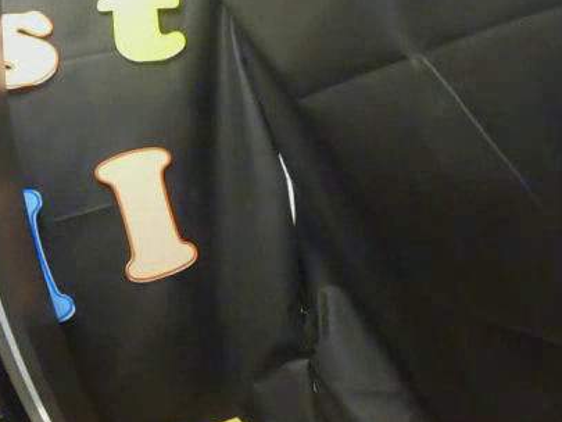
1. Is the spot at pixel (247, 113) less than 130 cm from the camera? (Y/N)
Y.
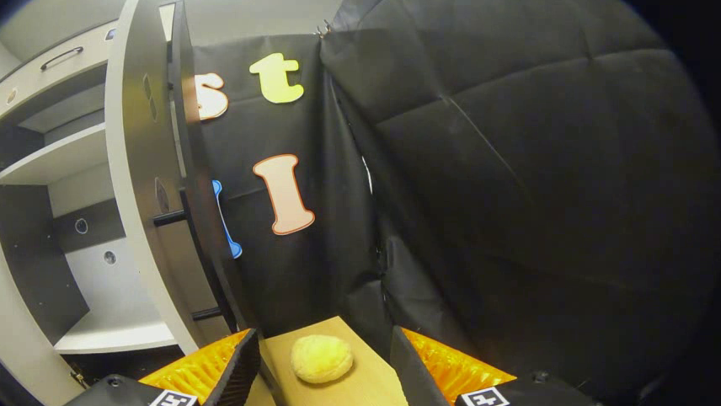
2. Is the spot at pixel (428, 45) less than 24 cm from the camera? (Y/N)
N.
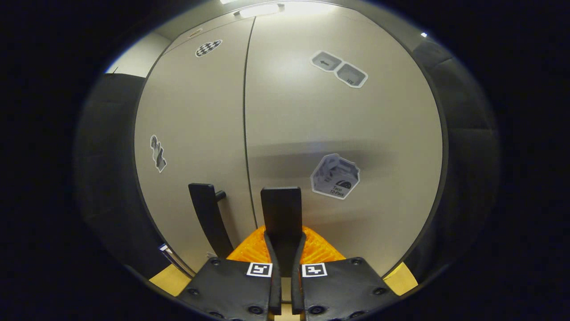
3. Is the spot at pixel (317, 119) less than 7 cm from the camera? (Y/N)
N.
